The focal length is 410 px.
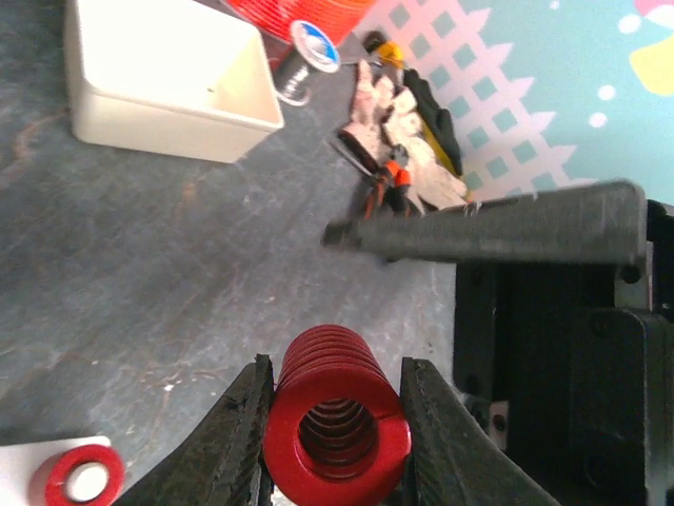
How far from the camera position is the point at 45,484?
0.17 meters

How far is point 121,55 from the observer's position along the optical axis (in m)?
0.34

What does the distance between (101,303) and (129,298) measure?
0.056 ft

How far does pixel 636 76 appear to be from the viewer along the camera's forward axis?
551mm

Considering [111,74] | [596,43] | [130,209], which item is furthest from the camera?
[596,43]

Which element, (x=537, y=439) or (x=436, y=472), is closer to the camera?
(x=436, y=472)

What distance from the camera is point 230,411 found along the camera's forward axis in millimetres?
69

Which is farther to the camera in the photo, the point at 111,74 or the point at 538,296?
the point at 111,74

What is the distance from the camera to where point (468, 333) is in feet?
0.52

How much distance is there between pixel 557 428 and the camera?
0.12 m

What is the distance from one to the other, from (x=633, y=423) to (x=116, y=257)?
11.77 inches

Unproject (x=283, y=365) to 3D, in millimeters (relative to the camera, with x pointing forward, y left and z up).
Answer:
(103, 18, -24)

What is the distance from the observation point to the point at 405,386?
3.36 inches

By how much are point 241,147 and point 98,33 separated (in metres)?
0.14

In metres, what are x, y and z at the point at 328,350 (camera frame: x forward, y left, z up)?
(0.098, 0.007, -0.019)

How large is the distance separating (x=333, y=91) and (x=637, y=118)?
41.4cm

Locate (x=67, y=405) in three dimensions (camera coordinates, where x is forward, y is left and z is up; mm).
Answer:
(236, 167, -78)

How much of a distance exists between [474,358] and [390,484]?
8.0 centimetres

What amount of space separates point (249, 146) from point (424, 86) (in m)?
0.41

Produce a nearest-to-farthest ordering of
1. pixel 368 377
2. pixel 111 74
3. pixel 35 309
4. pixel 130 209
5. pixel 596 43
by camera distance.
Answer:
pixel 368 377
pixel 35 309
pixel 130 209
pixel 111 74
pixel 596 43

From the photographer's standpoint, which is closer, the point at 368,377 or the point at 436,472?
the point at 436,472

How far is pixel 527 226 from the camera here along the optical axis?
0.11 meters

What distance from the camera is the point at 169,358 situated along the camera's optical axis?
0.929 feet
